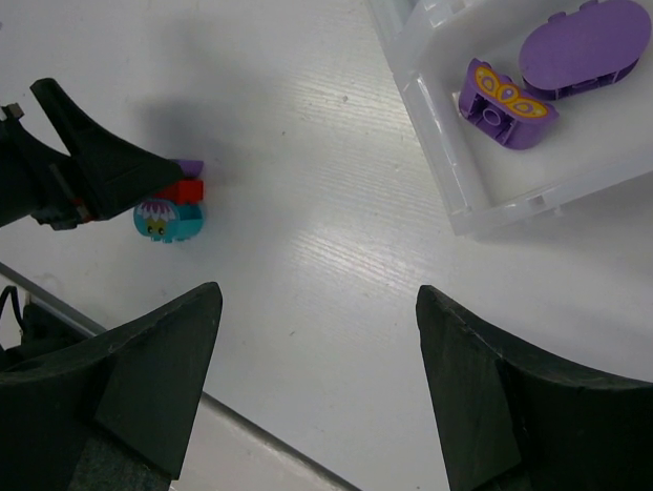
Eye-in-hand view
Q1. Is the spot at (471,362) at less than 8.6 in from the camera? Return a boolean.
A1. True

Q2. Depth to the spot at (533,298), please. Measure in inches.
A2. Around 11.2 in

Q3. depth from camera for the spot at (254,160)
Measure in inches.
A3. Around 14.8 in

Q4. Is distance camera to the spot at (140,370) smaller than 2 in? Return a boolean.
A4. False

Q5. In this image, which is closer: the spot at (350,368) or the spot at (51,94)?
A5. The spot at (51,94)

